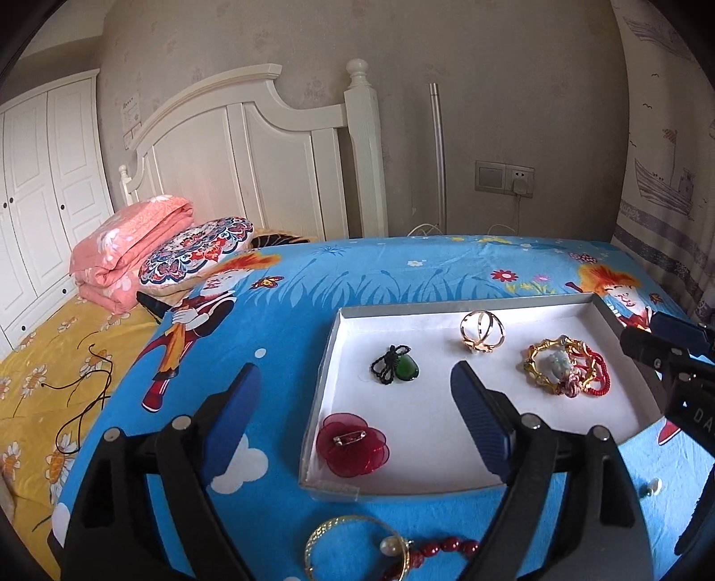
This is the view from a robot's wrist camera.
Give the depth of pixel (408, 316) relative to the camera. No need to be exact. I'd estimate 0.26 m.
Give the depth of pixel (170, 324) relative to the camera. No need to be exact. I'd estimate 0.32 m.
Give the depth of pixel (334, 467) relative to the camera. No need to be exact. I'd estimate 0.14 m.
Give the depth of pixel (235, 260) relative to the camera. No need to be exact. I'd estimate 0.47 m.
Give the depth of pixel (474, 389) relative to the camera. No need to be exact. I'd estimate 0.09 m.
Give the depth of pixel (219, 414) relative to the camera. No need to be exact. I'd estimate 0.08 m.
